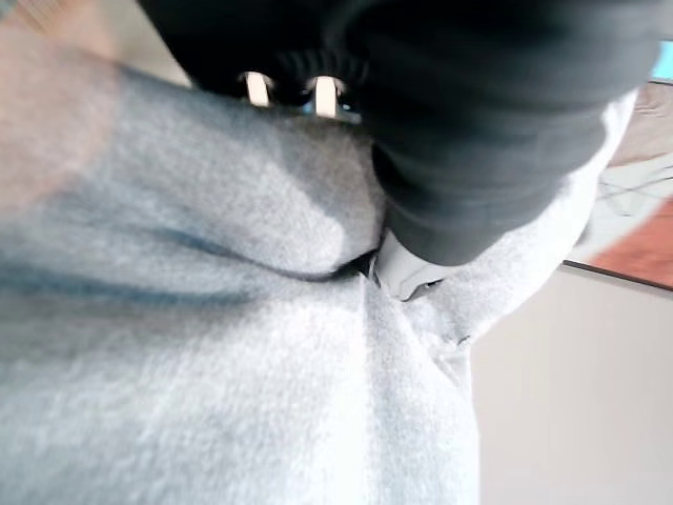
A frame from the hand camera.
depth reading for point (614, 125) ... 3 in
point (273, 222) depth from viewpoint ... 3 in
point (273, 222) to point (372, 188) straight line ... 1 in
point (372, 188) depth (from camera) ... 3 in
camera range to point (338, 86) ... 3 in
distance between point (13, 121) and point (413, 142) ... 3 in
